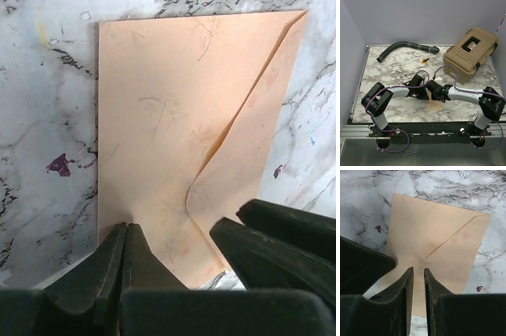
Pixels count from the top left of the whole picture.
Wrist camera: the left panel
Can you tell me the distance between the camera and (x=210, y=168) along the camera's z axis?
0.171 metres

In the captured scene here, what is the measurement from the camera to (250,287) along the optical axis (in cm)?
13.9

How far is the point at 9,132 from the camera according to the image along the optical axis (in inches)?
3.91

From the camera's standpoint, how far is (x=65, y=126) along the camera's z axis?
11.1 centimetres

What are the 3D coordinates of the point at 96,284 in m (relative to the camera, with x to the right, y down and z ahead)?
(-0.017, 0.027, 0.080)

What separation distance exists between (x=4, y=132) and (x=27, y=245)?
44 mm

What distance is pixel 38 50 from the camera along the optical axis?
95mm

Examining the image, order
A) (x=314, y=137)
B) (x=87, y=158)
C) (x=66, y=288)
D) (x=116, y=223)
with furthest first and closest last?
(x=314, y=137), (x=116, y=223), (x=87, y=158), (x=66, y=288)

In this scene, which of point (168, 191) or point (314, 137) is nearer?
point (168, 191)

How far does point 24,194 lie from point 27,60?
0.139ft

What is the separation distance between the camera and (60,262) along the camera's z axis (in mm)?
135

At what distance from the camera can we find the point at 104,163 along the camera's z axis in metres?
0.128

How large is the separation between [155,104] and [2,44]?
58mm

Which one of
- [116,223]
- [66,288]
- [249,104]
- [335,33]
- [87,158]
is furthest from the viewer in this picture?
[335,33]

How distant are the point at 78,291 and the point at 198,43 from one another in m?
0.099

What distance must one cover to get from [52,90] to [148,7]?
0.041m

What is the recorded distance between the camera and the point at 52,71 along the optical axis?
101mm

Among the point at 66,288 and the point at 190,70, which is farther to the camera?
the point at 190,70

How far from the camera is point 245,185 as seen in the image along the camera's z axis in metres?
0.203

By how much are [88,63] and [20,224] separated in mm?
58

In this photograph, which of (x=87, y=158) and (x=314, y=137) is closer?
(x=87, y=158)

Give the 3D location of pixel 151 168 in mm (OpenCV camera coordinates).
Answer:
(-7, 0, 144)

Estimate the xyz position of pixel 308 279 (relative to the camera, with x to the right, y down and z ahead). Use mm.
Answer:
(45, 36, 113)
